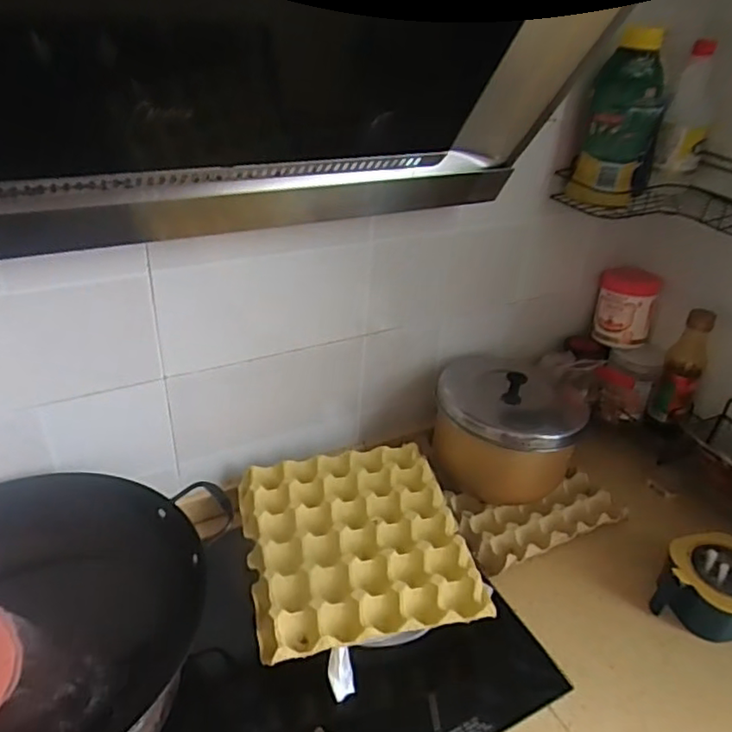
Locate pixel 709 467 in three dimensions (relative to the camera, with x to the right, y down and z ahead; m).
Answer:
(0.537, 0.158, 0.934)

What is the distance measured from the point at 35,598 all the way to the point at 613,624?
762 millimetres

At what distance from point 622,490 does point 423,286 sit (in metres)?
0.537

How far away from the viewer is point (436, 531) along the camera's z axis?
82.3cm

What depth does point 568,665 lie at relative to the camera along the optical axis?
789 millimetres

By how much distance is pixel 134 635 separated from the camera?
0.673m

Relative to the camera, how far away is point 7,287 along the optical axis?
65.0 cm

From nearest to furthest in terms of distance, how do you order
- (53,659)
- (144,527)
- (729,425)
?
(53,659), (144,527), (729,425)

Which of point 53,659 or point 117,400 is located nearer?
point 53,659

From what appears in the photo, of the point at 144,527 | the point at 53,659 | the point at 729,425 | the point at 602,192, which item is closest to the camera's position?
the point at 53,659

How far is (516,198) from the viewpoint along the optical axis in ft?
3.075

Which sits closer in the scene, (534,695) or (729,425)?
(534,695)

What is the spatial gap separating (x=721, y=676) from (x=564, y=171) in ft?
2.413

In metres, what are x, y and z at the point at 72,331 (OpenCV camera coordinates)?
(-0.350, -0.041, 0.713)

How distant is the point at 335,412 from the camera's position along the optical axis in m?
1.004

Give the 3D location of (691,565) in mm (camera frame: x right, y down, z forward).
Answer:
(455, 279, 835)

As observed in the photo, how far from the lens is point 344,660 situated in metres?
0.737

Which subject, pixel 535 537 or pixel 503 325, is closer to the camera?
pixel 535 537

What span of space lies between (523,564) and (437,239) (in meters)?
0.511

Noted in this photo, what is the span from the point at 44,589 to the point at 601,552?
78.5cm

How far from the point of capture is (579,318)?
1.144 meters

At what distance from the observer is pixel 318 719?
76.7 centimetres

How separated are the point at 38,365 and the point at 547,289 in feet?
2.669
